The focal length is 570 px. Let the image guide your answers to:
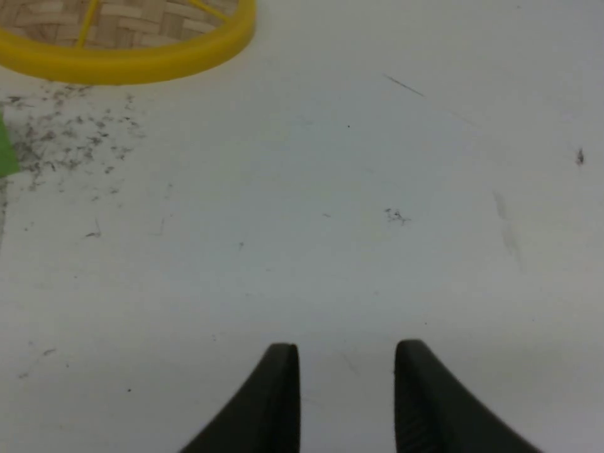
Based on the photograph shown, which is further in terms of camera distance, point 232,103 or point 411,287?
point 232,103

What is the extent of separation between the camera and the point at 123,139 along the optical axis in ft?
1.145

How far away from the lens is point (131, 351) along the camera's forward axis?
0.242 m

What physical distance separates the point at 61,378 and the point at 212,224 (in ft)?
0.346

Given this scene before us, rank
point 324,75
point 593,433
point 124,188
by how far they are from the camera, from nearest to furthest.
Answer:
point 593,433 → point 124,188 → point 324,75

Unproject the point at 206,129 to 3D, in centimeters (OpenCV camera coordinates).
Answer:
(-6.0, -6.1, 36.3)

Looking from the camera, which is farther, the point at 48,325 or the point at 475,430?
the point at 48,325

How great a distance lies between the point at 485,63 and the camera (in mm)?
457

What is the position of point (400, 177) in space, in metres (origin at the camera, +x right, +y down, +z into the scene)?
(0.059, -0.029, 0.341)

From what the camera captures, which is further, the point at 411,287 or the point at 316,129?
the point at 316,129

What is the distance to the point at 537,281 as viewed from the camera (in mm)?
285

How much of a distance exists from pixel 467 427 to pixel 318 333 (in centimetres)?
17.5

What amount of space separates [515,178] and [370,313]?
147 mm

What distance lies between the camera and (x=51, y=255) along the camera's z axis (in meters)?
0.278

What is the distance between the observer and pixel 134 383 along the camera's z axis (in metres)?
0.231

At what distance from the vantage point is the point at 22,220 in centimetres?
29.4

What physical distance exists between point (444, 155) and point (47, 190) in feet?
0.764

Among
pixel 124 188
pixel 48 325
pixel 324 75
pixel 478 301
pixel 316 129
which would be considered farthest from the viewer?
pixel 324 75

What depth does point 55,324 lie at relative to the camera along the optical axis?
25.0 centimetres

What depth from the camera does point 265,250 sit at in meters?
0.289

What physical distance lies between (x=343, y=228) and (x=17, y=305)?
15.8cm

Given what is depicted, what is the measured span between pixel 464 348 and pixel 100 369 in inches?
6.13

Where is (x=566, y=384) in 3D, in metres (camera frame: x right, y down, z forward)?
(0.114, 0.068, 0.242)
